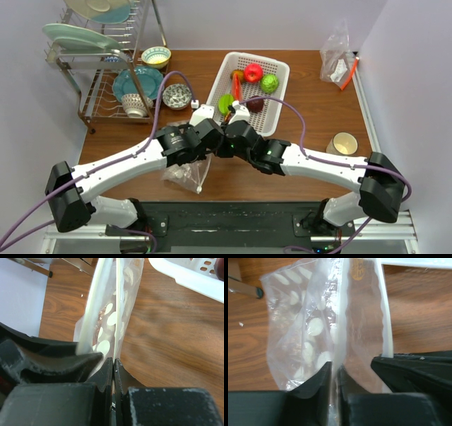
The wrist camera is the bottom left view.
As for point (205, 345) and point (62, 312), the farther away is point (62, 312).
Point (145, 347) appears at a camera distance of 0.291 meters.
Comparing how far point (147, 340) and point (218, 311) are from the camera, the farther is point (147, 340).
